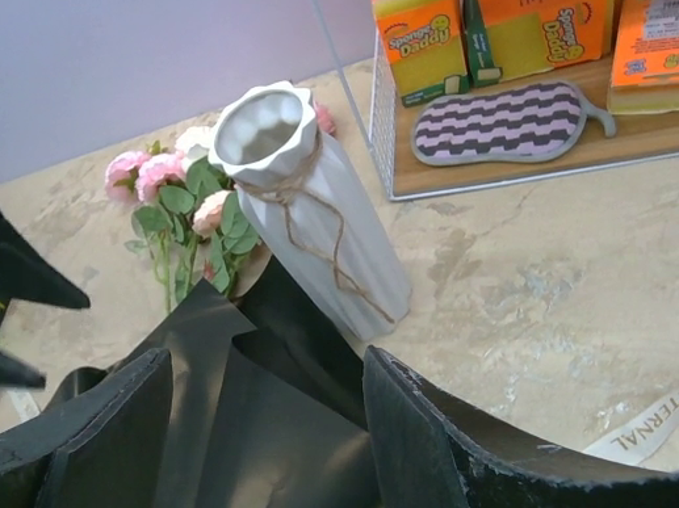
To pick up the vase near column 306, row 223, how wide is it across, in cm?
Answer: About 7.5 cm.
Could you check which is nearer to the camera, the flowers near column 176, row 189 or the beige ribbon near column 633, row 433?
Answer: That would be the beige ribbon.
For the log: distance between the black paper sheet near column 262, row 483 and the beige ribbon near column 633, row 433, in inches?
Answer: Straight line: 10.3 in.
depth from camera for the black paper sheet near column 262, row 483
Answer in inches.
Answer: Looks like 15.1 in.
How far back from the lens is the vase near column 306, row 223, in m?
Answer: Approximately 0.325 m.
